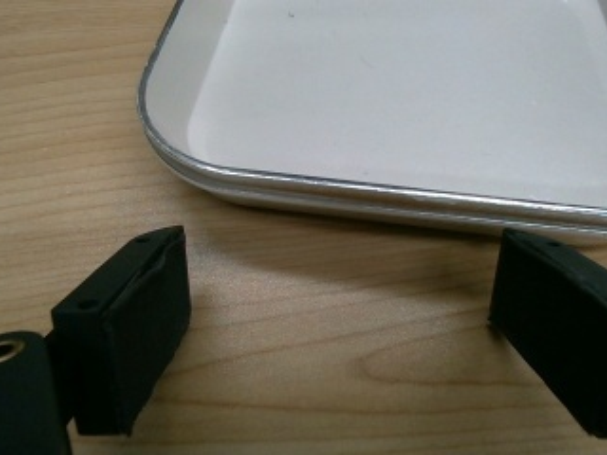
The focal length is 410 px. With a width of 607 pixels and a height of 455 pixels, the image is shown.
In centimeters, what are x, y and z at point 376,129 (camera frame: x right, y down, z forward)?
(2.2, -3.0, 12.7)

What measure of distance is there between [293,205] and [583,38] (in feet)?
0.414

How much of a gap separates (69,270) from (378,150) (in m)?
0.093

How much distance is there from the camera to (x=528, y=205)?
0.270 feet

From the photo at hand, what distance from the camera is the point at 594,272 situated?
70 millimetres

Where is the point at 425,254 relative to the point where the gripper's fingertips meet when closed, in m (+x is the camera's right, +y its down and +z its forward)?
(0.024, 0.000, -0.001)

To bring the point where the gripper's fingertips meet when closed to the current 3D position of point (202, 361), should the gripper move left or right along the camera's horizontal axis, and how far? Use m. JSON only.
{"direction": "left", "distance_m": 0.034}

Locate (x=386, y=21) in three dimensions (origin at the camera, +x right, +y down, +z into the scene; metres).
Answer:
(0.030, -0.075, 0.150)

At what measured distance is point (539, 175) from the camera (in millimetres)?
119

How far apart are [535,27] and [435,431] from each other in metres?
0.144

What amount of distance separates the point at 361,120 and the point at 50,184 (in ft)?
0.317

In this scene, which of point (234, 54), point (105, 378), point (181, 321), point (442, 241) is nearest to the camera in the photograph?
point (105, 378)

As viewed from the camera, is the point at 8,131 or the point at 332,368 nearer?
the point at 332,368

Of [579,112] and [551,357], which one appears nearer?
[551,357]

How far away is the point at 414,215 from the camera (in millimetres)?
103

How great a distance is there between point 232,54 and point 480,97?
0.084m

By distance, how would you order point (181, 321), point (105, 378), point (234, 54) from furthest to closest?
point (234, 54) > point (181, 321) > point (105, 378)

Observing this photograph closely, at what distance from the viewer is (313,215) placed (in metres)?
0.119

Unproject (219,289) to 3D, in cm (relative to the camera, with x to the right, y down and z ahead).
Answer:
(-2.2, 1.6, 10.8)

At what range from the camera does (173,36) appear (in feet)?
0.398

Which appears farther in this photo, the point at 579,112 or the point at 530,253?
the point at 579,112

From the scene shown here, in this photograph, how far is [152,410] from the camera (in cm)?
9.4

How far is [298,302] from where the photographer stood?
106 mm

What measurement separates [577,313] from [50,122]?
15.4 centimetres

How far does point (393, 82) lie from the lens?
0.136 meters

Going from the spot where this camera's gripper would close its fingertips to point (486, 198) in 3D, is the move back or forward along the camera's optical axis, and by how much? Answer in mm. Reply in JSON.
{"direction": "back", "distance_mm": 28}

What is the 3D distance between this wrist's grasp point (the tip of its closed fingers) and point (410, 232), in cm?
2.2
